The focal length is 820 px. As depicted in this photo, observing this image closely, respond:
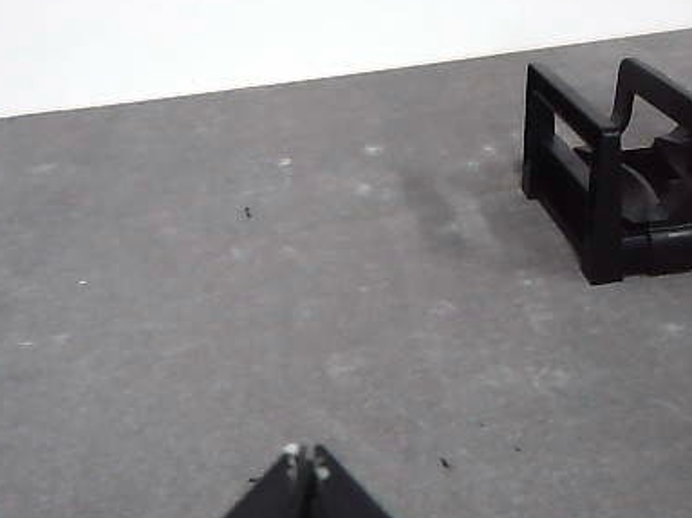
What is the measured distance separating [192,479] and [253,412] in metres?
0.044

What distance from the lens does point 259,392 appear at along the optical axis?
14.08 inches

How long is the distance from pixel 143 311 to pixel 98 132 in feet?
1.026

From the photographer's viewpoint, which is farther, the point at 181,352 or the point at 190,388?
the point at 181,352

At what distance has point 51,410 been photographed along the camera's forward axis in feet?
1.173

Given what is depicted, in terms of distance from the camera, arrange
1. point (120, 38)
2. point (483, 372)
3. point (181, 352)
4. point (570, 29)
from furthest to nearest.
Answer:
point (570, 29), point (120, 38), point (181, 352), point (483, 372)

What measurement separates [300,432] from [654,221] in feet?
0.686

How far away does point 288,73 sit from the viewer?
30.27 inches

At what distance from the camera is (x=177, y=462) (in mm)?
322

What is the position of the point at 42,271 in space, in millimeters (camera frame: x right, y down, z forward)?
(-179, 7, 476)

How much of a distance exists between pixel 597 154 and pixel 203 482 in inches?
9.16

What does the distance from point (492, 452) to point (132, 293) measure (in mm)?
224

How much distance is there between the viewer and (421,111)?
2.168 feet

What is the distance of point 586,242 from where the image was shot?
420 mm

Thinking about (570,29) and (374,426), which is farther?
(570,29)

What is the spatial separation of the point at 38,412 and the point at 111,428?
39 millimetres

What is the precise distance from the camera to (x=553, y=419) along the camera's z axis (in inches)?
12.95

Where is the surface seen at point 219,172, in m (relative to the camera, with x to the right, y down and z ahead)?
(-0.091, -0.062, 0.587)

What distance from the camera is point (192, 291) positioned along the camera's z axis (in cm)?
44.2

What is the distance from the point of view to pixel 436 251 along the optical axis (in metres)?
0.457

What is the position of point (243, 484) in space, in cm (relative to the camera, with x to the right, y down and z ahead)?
(-3.9, 8.6, 30.8)

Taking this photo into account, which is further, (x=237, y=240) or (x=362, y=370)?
(x=237, y=240)

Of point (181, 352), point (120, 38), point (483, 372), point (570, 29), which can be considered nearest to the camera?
point (483, 372)
